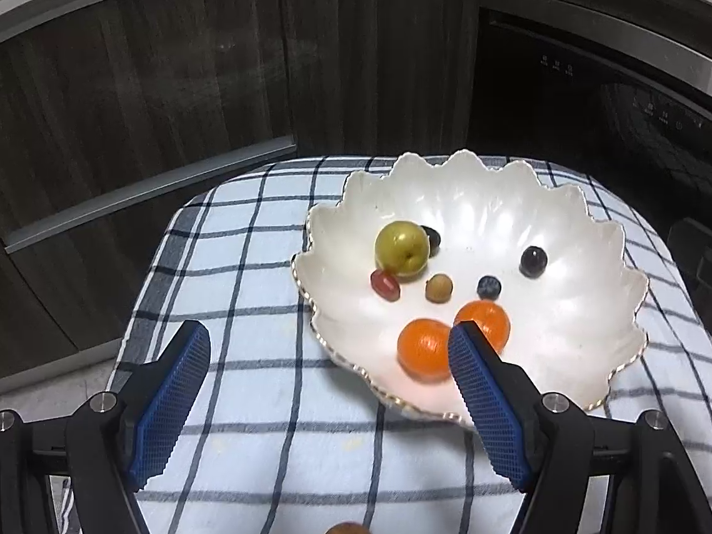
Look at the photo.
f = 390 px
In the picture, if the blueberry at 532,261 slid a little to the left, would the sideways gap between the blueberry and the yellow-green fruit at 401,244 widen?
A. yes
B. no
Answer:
B. no
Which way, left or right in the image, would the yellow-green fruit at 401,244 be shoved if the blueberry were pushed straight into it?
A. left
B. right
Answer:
A. left
